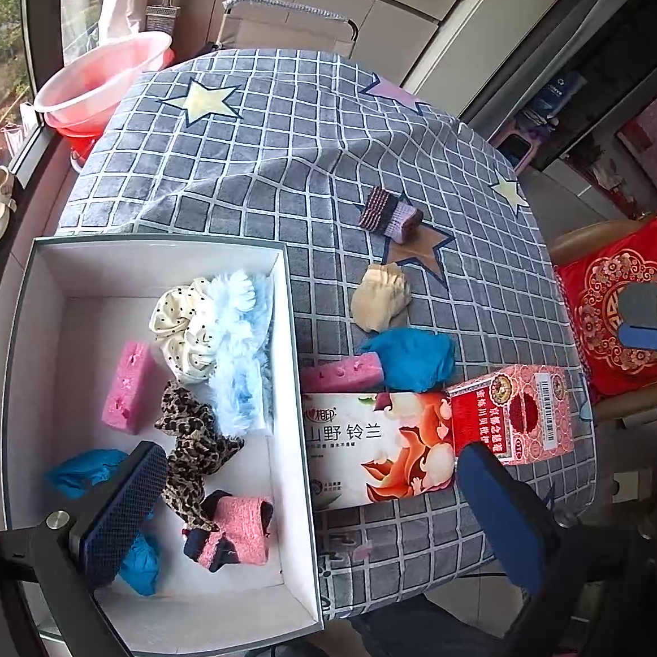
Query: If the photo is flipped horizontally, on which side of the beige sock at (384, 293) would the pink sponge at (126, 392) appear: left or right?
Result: Right
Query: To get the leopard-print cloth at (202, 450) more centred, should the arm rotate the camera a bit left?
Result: Yes
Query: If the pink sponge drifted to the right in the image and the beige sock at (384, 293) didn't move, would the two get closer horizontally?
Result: Yes
